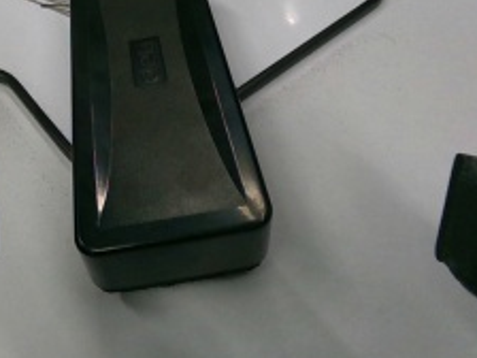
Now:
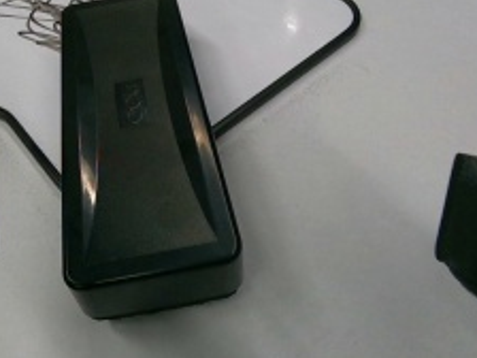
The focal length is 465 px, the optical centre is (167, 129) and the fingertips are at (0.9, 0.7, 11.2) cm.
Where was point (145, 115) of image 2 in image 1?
[163, 74]
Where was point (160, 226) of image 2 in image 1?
[182, 190]
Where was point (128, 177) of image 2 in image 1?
[146, 138]
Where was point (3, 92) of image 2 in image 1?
[6, 55]
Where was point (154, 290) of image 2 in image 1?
[174, 258]
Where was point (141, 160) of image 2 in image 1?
[160, 121]
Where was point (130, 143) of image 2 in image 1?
[147, 103]
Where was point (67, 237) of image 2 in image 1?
[78, 200]
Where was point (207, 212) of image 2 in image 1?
[233, 175]
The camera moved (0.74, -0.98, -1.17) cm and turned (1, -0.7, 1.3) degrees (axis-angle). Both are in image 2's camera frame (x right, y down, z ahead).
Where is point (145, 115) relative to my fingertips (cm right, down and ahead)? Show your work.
In image 1: (163, 74)
Lens distortion: small
Corrected for the turn = (163, 74) rotated by (-1, 0.7, -1.3) degrees = (168, 82)
Shift in y = 82 - 115 = -33 px
Pixels from centre = 82 - 129 = -47 px
Depth = (focal length * move down - pixels from centre * move ahead) / shift = (465 * (-0.98) - (-47) * (-1.17)) / (-33) = (-455.7 - 54.99) / (-33) = -510.69 / (-33) = 15.5 cm
Right of the camera = (x - centre x) * depth / focal length = (145 - 167) * 15.5 / 465 = -0.7 cm
Down from the camera = (y - centre y) * depth / focal length = (115 - 129) * 15.5 / 465 = -0.5 cm
Offset = (right, down, depth) - fingertips = (-0.7, -0.5, 15.5) - (0.9, 0.7, 11.2) = (-1.6, -1.2, 4.3) cm
Would the fingertips close on that exact spot? no
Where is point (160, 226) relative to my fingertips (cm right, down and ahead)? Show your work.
In image 1: (182, 190)
Lens distortion: small
Corrected for the turn = (182, 190) rotated by (-1, 0.7, -1.3) degrees = (189, 198)
Shift in x = 189 - 160 = 29 px
Pixels from centre = 189 - 167 = 22 px
Depth = (focal length * move right - pixels from centre * move ahead) / shift = (465 * 0.74 - 22 * (-1.17)) / 29 = (344.1 - (-25.74)) / 29 = 369.84 / 29 = 12.8 cm
Right of the camera = (x - centre x) * depth / focal length = (160 - 167) * 12.8 / 465 = -0.2 cm
Down from the camera = (y - centre y) * depth / focal length = (226 - 129) * 12.8 / 465 = 2.7 cm
Offset = (right, down, depth) - fingertips = (-0.2, 2.7, 12.8) - (0.9, 0.7, 11.2) = (-1.1, 2.0, 1.6) cm
Would the fingertips close on that exact spot? no
